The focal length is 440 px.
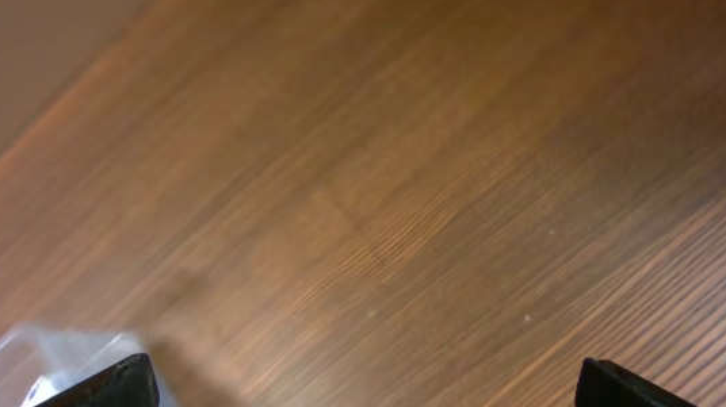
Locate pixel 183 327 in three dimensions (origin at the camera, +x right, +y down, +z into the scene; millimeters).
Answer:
(-160, 111, 393)

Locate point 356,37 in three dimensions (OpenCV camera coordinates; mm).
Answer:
(-5, -152, 406)

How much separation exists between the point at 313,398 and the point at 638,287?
0.861 feet

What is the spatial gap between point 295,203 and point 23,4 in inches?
10.96

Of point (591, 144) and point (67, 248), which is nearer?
point (591, 144)

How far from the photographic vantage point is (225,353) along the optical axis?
0.378 meters

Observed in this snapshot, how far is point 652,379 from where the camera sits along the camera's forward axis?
0.968 feet

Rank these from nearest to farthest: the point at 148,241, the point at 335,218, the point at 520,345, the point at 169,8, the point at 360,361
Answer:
1. the point at 520,345
2. the point at 360,361
3. the point at 335,218
4. the point at 148,241
5. the point at 169,8

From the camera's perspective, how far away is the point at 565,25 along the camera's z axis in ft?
1.181

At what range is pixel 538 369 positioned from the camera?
31.4 centimetres

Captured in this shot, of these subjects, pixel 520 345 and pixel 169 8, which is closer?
pixel 520 345

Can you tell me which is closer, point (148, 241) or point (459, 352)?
point (459, 352)

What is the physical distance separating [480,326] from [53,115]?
18.77 inches

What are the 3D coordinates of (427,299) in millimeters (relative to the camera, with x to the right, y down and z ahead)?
(51, 76, 344)

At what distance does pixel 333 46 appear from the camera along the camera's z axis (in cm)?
41.0

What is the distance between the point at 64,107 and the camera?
1.551 feet

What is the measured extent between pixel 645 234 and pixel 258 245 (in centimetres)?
31.0

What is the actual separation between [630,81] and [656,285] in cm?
15.9

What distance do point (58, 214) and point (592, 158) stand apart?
19.70 inches

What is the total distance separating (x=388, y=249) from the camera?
36.0cm

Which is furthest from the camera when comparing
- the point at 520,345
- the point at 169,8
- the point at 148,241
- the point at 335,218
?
the point at 169,8

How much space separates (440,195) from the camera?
0.358 meters

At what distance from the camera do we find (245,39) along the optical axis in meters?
0.435
